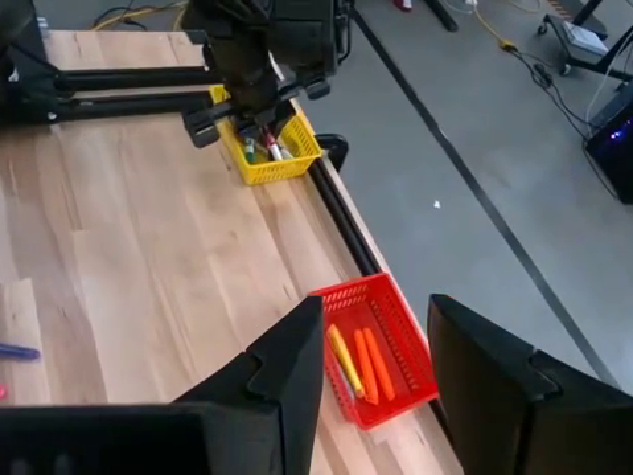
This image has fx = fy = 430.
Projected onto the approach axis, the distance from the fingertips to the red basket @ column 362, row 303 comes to 38.3 cm.
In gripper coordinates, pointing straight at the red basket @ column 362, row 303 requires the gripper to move down.
